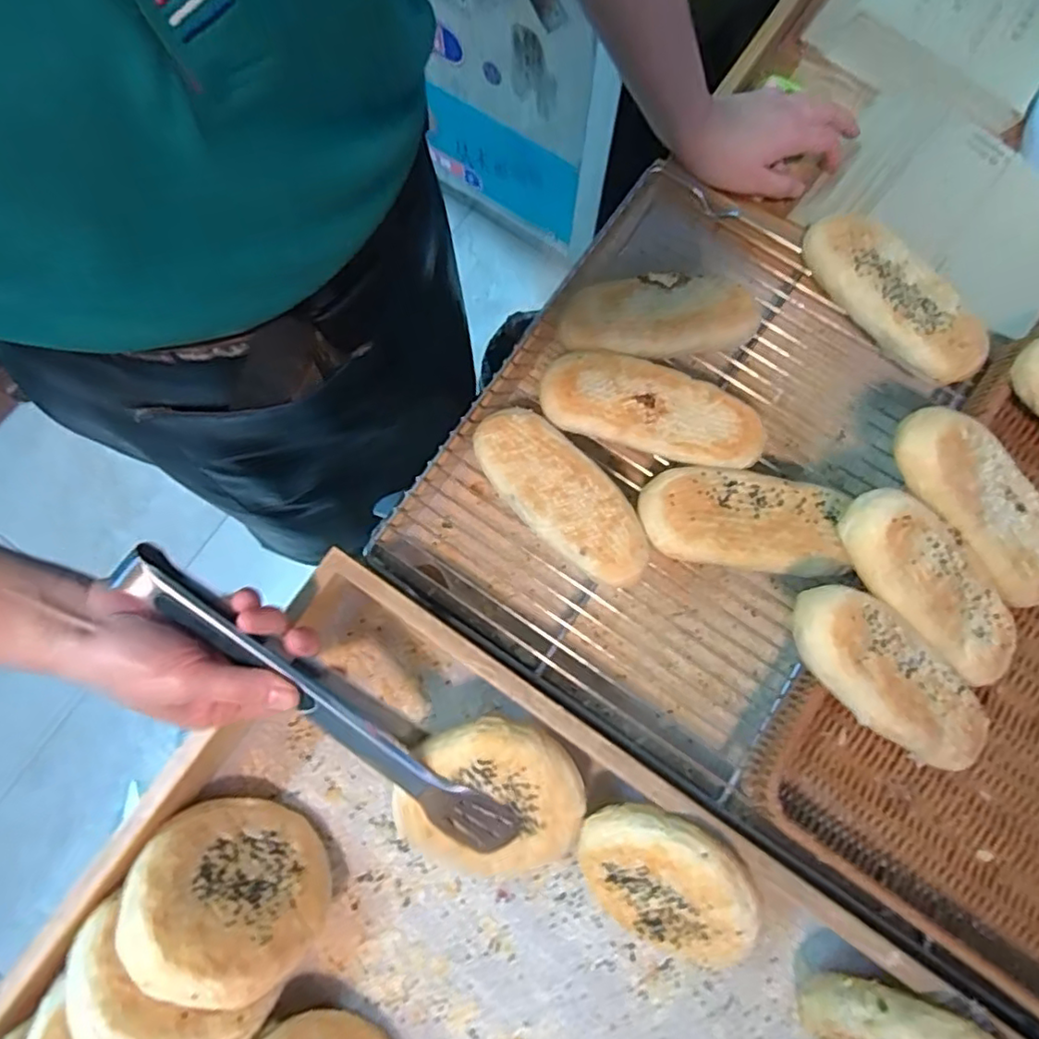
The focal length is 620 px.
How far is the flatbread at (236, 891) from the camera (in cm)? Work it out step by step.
Opposite edges: (120, 901), (330, 901)
Actual size ≈ 13.1 cm
Apparent size = 330 - 120 = 210 px
Depth = focal length * actual size / apparent size = 620 * 13.1 / 210 = 38.7 cm
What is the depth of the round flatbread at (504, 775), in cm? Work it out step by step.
Opposite edges: (391, 798), (586, 798)
Actual size ≈ 12.3 cm
Apparent size = 586 - 391 = 195 px
Depth = focal length * actual size / apparent size = 620 * 12.3 / 195 = 39.1 cm
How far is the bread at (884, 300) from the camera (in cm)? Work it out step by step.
Opposite edges: (817, 222), (976, 373)
Actual size ≈ 16.2 cm
Apparent size = sqrt((976 - 817)^2 + (373 - 222)^2) = 219 px
Depth = focal length * actual size / apparent size = 620 * 16.2 / 219 = 45.9 cm
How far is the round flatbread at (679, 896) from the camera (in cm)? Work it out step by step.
Opposite edges: (580, 833), (759, 930)
Actual size ≈ 12.4 cm
Apparent size = sqrt((759 - 580)^2 + (930 - 833)^2) = 204 px
Depth = focal length * actual size / apparent size = 620 * 12.4 / 204 = 37.7 cm
